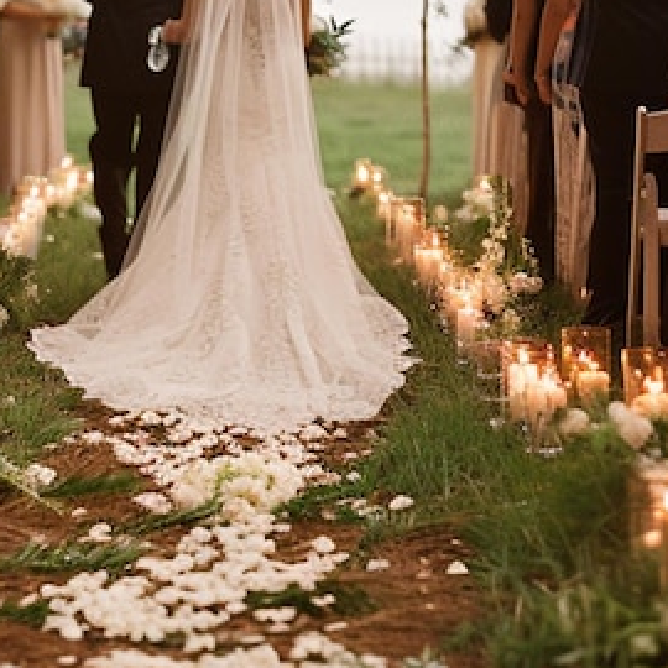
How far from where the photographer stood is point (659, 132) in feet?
23.7

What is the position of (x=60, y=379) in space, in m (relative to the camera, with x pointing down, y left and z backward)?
(0.16, 0.95, -7.49)

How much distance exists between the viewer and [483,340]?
7197mm

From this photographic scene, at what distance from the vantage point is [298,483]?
574 cm

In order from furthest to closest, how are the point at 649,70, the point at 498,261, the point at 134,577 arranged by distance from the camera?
the point at 498,261
the point at 649,70
the point at 134,577

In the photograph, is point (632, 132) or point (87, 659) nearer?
point (87, 659)

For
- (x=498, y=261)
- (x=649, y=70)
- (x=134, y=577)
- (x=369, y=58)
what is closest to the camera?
(x=134, y=577)

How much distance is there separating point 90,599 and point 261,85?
378 cm

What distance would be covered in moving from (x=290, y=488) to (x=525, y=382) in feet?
2.25

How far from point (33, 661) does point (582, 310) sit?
4603 mm

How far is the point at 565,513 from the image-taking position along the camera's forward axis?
15.4 ft

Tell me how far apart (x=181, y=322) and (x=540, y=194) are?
2.39m

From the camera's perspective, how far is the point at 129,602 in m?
4.61

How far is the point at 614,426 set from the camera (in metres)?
4.80

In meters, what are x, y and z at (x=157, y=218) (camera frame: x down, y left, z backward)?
(-0.44, 0.67, -8.21)

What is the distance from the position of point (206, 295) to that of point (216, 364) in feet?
1.43

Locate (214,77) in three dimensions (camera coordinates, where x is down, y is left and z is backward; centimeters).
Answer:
(-96, 45, -805)

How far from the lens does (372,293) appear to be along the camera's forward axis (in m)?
8.36

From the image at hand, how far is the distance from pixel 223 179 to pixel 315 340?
78 cm

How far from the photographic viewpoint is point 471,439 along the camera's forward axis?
19.5 ft

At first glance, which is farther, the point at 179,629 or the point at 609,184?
the point at 609,184

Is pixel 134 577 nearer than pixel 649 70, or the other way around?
pixel 134 577

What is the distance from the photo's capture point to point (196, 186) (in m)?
8.08
